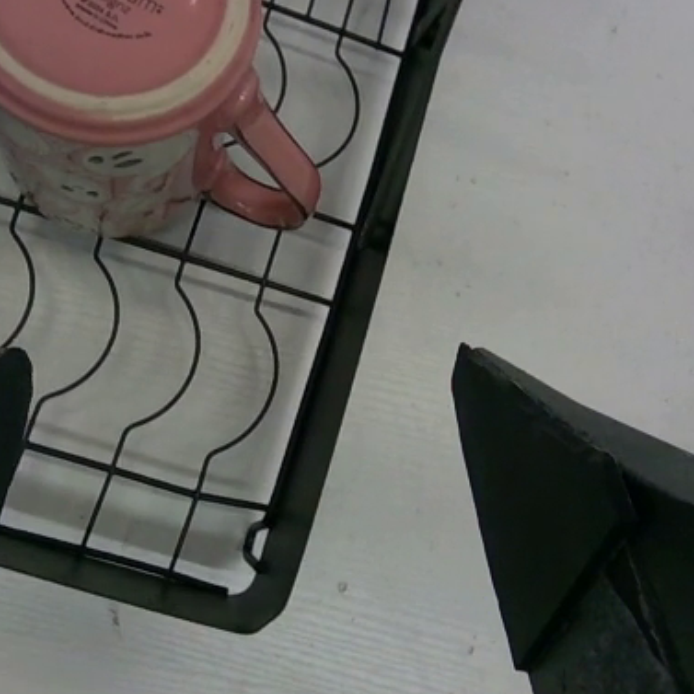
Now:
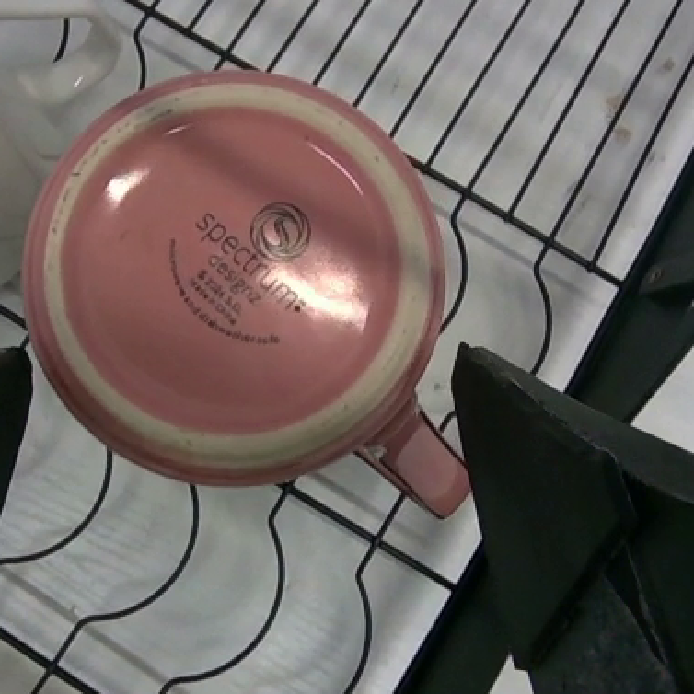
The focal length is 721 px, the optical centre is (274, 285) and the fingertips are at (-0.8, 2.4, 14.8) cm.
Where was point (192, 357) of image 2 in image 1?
[95, 51]
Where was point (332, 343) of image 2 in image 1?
[188, 28]
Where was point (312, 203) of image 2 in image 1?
out of view
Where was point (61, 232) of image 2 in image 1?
out of view
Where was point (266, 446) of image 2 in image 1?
[158, 98]
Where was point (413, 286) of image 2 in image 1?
out of view
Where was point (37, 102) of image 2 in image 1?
out of view
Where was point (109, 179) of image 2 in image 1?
out of view
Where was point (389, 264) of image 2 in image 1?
out of view
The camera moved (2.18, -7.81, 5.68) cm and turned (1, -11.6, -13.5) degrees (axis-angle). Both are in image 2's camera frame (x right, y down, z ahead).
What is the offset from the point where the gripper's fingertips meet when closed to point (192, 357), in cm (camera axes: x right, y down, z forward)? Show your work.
In image 1: (95, 51)
Lens distortion: small
With the camera's turn undone = (95, 51) rotated by (-1, 11.6, 13.5) degrees = (300, 52)
Disparity in y = 52 − 357 = -305 px
Pixels from centre = 52 − 285 = -233 px
Depth = (focal length × move down − pixels from centre × move ahead) ÷ disparity = (721 × (-7.81) − (-233) × 5.68) ÷ (-305) = (-5631.01 − (-1323.44)) ÷ (-305) = -4307.57 ÷ (-305) = 14.1 cm
Right of the camera = (x − centre x) × depth ÷ focal length = (192 − 274) × 14.1 ÷ 721 = -1.6 cm
Down from the camera = (y − centre y) × depth ÷ focal length = (357 − 285) × 14.1 ÷ 721 = 1.4 cm
From the fingertips = (right, down, depth) − fingertips = (-1.6, 1.4, 14.1) − (-0.8, 2.4, 14.8) = (-0.8, -1.0, -0.7) cm
Between the fingers? maybe
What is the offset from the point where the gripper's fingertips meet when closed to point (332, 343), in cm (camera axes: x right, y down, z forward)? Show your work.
In image 1: (188, 28)
Lens distortion: small
With the camera's turn undone = (188, 28) rotated by (-1, 11.6, 13.5) degrees = (394, 45)
Disparity in y = 45 − 343 = -298 px
Pixels from centre = 45 − 285 = -240 px
Depth = (focal length × move down − pixels from centre × move ahead) ÷ disparity = (721 × (-7.81) − (-240) × 5.68) ÷ (-298) = (-5631.01 − (-1363.2)) ÷ (-298) = -4267.81 ÷ (-298) = 14.3 cm
Right of the camera = (x − centre x) × depth ÷ focal length = (332 − 274) × 14.3 ÷ 721 = 1.2 cm
Down from the camera = (y − centre y) × depth ÷ focal length = (343 − 285) × 14.3 ÷ 721 = 1.2 cm
From the fingertips = (right, down, depth) − fingertips = (1.2, 1.2, 14.3) − (-0.8, 2.4, 14.8) = (2.0, -1.2, -0.5) cm
Between the fingers? maybe
